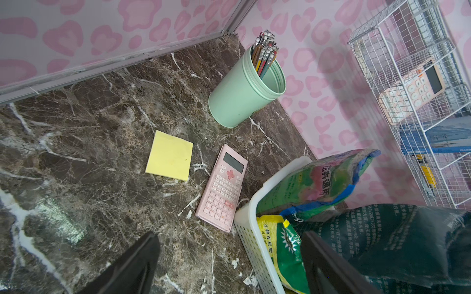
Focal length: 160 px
Is the pink calculator left or right of the robot hand?
left
What's the depth of the pink calculator in this frame, in cm? Round it.
35 cm
